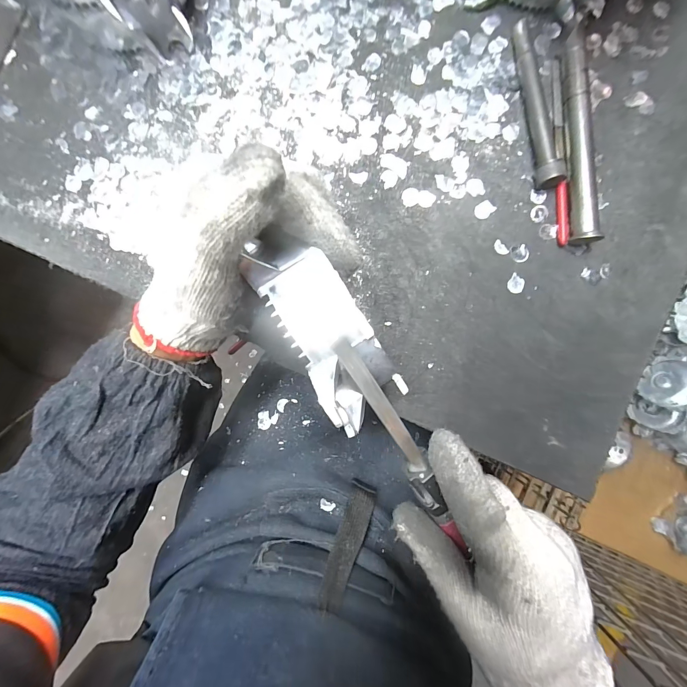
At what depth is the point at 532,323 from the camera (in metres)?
0.310

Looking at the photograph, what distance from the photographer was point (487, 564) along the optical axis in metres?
0.183

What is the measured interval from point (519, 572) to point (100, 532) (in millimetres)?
273

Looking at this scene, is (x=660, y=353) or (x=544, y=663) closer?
(x=544, y=663)

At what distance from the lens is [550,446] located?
0.302m

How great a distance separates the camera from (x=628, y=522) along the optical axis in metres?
0.974

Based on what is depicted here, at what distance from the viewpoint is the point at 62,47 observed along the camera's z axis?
1.020 feet

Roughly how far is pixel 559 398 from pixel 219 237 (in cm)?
31.6

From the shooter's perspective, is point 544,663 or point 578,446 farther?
point 578,446

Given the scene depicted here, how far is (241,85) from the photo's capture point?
0.311 m

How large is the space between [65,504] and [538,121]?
47.8cm

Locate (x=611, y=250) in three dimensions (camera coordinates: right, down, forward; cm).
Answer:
(24.8, -8.6, 30.7)

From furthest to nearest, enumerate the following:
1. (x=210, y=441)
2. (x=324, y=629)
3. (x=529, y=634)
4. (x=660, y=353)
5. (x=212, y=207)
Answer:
(x=660, y=353), (x=210, y=441), (x=324, y=629), (x=529, y=634), (x=212, y=207)

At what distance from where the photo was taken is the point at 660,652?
468mm

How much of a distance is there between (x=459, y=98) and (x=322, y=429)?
1.171 feet

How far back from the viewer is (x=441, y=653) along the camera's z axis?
0.269 meters

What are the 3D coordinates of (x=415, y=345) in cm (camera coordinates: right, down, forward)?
(6.7, 0.2, 30.5)

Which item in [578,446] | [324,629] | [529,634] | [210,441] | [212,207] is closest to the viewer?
[212,207]

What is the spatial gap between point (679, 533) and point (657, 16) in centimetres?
122.0

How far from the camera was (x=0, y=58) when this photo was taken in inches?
12.05

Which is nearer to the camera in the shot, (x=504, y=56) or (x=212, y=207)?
(x=212, y=207)

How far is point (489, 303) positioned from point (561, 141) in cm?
16.4

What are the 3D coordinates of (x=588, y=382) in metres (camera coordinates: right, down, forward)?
(0.226, 0.036, 0.307)
